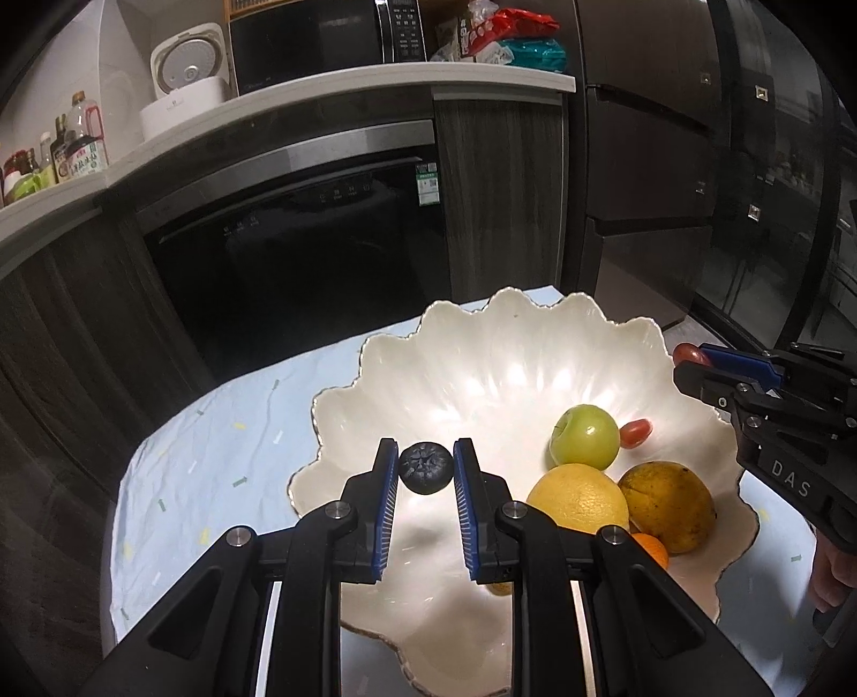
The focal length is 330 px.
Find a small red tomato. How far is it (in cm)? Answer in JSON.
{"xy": [635, 431], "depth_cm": 20.4}
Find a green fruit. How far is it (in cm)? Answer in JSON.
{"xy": [584, 436], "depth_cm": 17.9}
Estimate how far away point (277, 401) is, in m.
0.30
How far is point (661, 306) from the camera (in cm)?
91.8
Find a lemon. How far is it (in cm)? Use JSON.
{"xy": [581, 499], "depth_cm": 14.1}
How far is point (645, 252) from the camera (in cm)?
72.2
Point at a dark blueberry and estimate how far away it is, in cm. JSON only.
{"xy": [423, 463], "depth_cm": 11.5}
